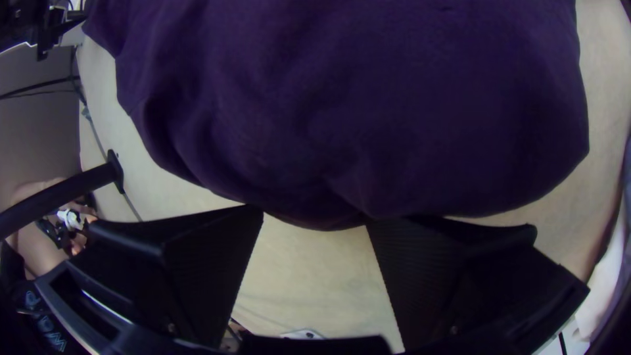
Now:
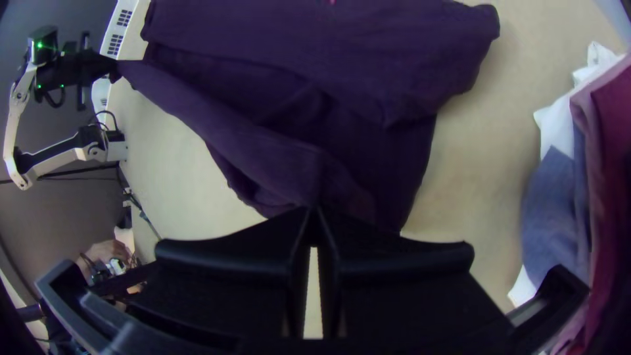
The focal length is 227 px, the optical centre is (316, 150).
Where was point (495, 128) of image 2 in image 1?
out of view
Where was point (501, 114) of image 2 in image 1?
out of view
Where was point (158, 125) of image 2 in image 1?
out of view
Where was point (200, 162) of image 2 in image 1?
out of view
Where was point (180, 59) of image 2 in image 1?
out of view
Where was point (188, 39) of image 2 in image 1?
out of view
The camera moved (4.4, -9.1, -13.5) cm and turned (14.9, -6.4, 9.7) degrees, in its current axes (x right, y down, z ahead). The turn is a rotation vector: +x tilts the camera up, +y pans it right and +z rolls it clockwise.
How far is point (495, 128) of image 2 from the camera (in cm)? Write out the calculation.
Match in image 1: out of view, so can't triangulate
Depth by eye ≈ 15.4 cm
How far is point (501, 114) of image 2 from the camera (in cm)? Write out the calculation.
Match in image 1: out of view, so can't triangulate
Depth by eye ≈ 15.0 cm
